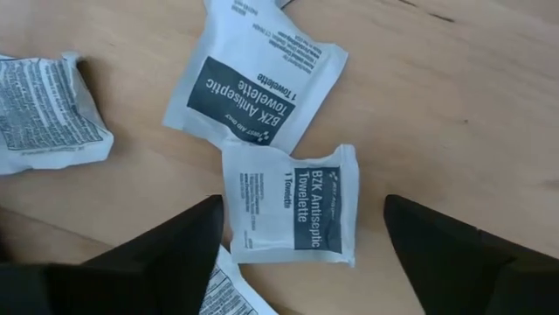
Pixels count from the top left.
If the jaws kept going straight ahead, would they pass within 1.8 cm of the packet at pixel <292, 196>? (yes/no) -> Yes.
